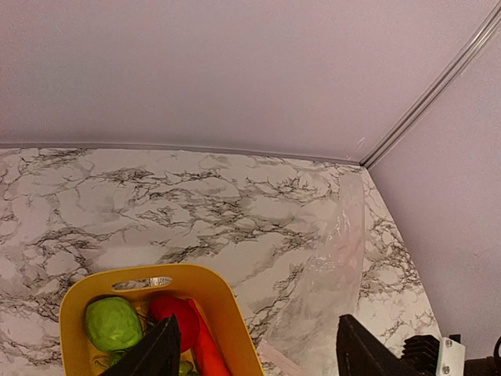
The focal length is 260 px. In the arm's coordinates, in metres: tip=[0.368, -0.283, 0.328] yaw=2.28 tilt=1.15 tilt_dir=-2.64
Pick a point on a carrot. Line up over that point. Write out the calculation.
Carrot: at (209, 359)
Where the gripper would land: (169, 355)
Gap right in the image ≈ 0.051 m
Gap up in the image ≈ -0.002 m
Image right, in the arm's axes = (cos(yaw), sin(yaw)) = (cos(2.28), sin(2.28)) = (-0.651, 0.759)
Image up, in the arm's axes = (-sin(yaw), cos(yaw)) = (-0.759, -0.651)
Move = gap right × image right + gap up × image up = 0.051 × (-0.651, 0.759) + (-0.002) × (-0.759, -0.651) = (-0.032, 0.040) m
Target = tip + move = (0.368, -0.283) + (-0.032, 0.040) = (0.336, -0.243) m
Length of the move = √((-0.032)² + 0.040²) = 0.051 m
Already lined up (within 0.02 m)? 0.051 ≥ 0.02, so no
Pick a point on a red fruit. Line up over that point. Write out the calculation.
Red fruit: at (166, 305)
Where the gripper would land: (169, 355)
Gap right in the image ≈ -0.018 m
Gap up in the image ≈ 0.060 m
Image right, in the arm's axes = (cos(yaw), sin(yaw)) = (cos(2.28), sin(2.28)) = (-0.651, 0.759)
Image up, in the arm's axes = (-sin(yaw), cos(yaw)) = (-0.759, -0.651)
Move = gap right × image right + gap up × image up = -0.018 × (-0.651, 0.759) + 0.060 × (-0.759, -0.651) = (-0.034, -0.053) m
Target = tip + move = (0.368, -0.283) + (-0.034, -0.053) = (0.334, -0.336) m
Length of the move = √((-0.034)² + (-0.053)²) = 0.063 m
Already lined up (within 0.02 m)? 0.063 ≥ 0.02, so no
